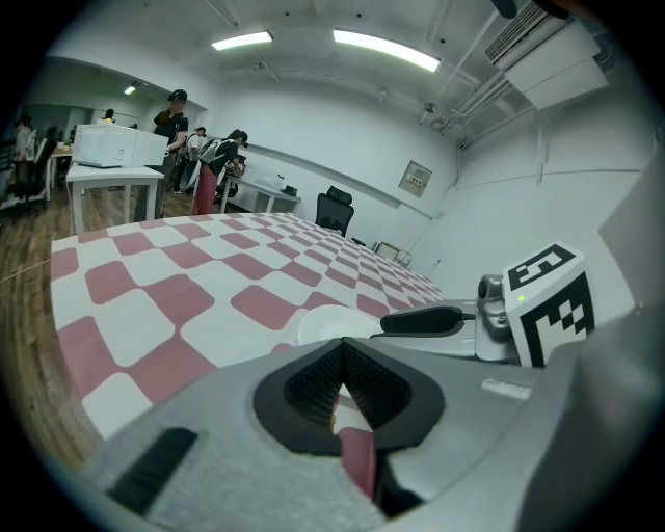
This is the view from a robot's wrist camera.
Q1. For point 392,208 and point 293,280, which is farther from the camera?
Options: point 392,208 | point 293,280
A1. point 392,208

Q2. Distance from camera: which is greater, point 310,155 or point 189,247?
Options: point 310,155 | point 189,247
A2. point 310,155

Q3. Tell me the distance from the camera to point 284,186.
Options: 1.28 meters | 2.68 meters
A3. 2.68 meters

Q4. Does point 375,374 appear deeper in the image than point 291,291?
Options: Yes | No
A4. No

Q5. Let me check the distance from point 310,155 to point 189,247.
Options: 5.10 meters | 3.05 meters
A5. 3.05 meters

Q6. I'd like to know the distance between point 291,291 and point 375,374.
Options: 0.22 meters | 0.43 meters | 0.16 meters | 0.31 meters
A6. 0.22 meters

